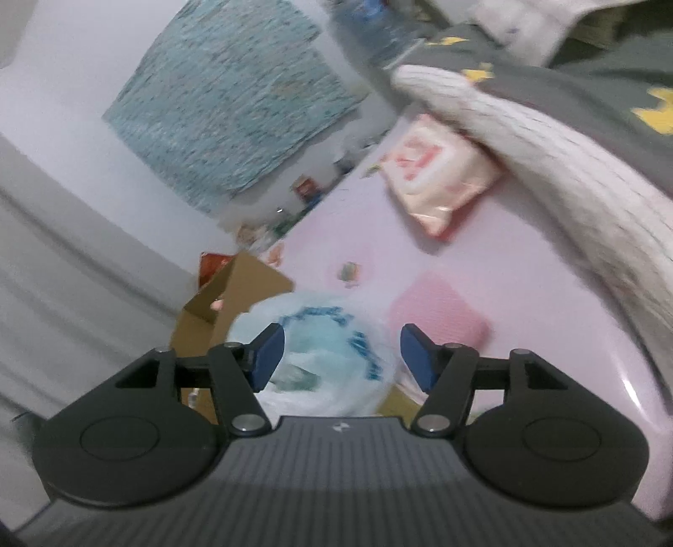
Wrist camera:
With the spot at pixel x=364, y=224 as zero, what's the depth of the spot at pixel x=281, y=104? In feet, please. Number only. 3.9
Could you estimate how far the spot at pixel x=217, y=157 is from the camera? In feet, please. Number only. 6.1
How far away does the spot at pixel x=245, y=171 sit from the point where this was shot? In feet, please. Number only. 6.4
Given the spot at pixel x=572, y=154 and the spot at pixel x=416, y=184, return the one farther from the camera. spot at pixel x=416, y=184
